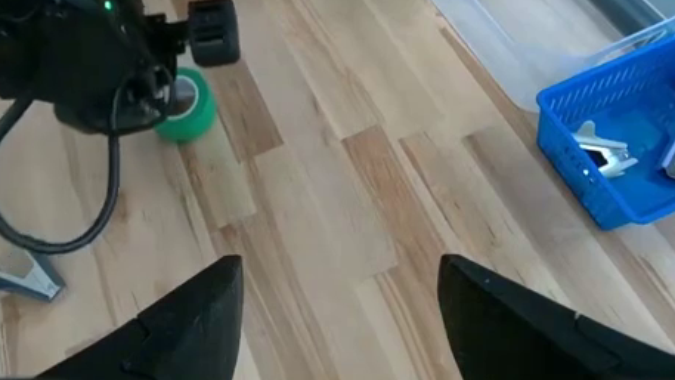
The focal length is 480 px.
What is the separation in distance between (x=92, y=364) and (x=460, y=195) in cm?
35.9

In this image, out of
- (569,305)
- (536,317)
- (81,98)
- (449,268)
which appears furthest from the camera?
(569,305)

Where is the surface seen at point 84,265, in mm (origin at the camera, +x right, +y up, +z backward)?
(-211, -63, -382)

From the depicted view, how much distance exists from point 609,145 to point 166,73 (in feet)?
1.112

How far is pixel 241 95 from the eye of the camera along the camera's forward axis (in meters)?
0.445

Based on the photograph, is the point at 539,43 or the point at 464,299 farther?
the point at 539,43

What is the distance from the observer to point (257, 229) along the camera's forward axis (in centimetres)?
38.8

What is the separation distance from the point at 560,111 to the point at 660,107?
3.61 inches

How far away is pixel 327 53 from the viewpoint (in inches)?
18.13

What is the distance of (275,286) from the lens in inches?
14.49

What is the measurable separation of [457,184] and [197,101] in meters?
0.230

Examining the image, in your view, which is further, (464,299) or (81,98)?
(81,98)

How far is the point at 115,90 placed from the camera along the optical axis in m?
0.264

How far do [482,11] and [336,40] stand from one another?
0.449ft

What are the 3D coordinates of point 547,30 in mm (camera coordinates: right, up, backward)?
(194, 149, -457)

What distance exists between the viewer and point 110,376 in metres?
0.055

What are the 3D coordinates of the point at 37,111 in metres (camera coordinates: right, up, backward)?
(-0.298, 0.078, -0.451)

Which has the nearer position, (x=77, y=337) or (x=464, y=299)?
(x=464, y=299)

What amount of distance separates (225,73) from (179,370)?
16.78 inches

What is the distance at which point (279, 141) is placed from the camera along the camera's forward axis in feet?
1.384

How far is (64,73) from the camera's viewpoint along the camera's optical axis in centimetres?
23.6

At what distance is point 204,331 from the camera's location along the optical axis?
7.4cm

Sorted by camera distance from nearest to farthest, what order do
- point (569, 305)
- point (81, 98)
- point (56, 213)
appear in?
point (81, 98), point (569, 305), point (56, 213)
